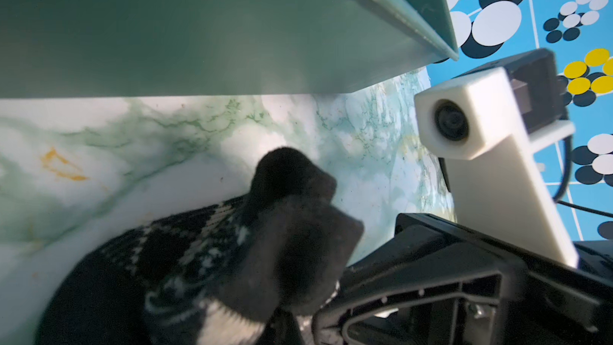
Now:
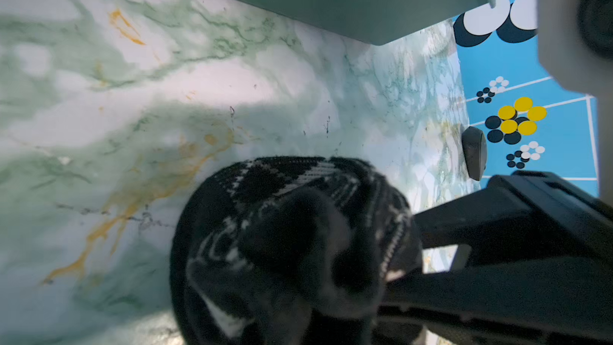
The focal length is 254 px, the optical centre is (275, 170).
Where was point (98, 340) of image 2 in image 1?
out of view
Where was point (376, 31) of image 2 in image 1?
[346, 85]
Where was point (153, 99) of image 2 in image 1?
[102, 238]
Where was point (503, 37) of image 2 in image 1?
[469, 52]
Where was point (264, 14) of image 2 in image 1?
[228, 97]
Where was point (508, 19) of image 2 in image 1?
[473, 35]
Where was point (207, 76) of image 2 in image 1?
[165, 187]
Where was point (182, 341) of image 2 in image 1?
out of view
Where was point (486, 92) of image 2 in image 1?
hidden
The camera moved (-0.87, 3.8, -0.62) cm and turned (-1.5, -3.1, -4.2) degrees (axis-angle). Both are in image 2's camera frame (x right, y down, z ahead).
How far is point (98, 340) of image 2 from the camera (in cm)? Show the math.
Same point in image 1: out of view, so can't triangulate
Depth by eye ≈ 7.2 cm
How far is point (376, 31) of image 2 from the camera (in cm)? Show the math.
Same point in image 1: (346, 85)
Lens distortion: small, but non-square pixels can throw off triangulation
Depth by eye ≈ 19.3 cm
